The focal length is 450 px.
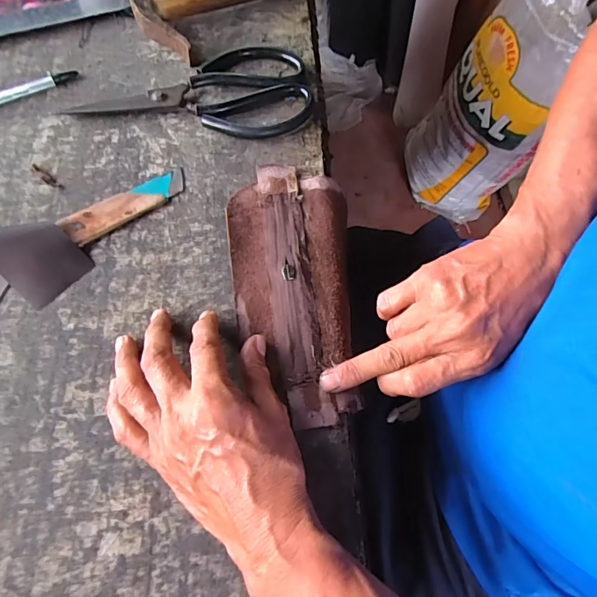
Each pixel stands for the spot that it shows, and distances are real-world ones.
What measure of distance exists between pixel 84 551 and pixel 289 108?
1.223 ft

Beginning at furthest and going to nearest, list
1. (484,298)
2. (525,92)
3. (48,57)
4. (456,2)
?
(456,2)
(525,92)
(48,57)
(484,298)

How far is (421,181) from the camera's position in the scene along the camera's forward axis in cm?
131.1

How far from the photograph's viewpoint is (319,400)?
0.992 feet

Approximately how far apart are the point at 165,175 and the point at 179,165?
0.01 m

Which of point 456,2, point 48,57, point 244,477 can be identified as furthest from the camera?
point 456,2

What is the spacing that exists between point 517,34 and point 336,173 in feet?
2.01

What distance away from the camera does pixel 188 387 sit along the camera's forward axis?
0.26 metres

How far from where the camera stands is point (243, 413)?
0.24 meters

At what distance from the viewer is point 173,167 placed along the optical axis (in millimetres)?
376

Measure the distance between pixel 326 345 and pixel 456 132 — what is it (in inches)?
38.36

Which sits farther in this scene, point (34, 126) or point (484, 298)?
point (34, 126)

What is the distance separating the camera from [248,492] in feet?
0.76

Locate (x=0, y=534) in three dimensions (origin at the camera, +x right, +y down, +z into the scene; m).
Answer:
(-0.177, 0.140, 0.266)

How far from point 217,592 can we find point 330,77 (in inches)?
62.53

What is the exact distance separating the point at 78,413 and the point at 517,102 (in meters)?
1.00

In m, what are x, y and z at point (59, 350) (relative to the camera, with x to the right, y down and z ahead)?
(-0.166, 0.036, 0.311)

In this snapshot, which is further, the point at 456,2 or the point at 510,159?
the point at 456,2

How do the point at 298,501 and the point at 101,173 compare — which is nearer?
the point at 298,501

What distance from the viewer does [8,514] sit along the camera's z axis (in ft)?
0.89

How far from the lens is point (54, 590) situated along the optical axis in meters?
0.26

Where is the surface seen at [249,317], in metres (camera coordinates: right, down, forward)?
(-0.035, 0.014, 0.324)

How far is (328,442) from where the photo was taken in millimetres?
297
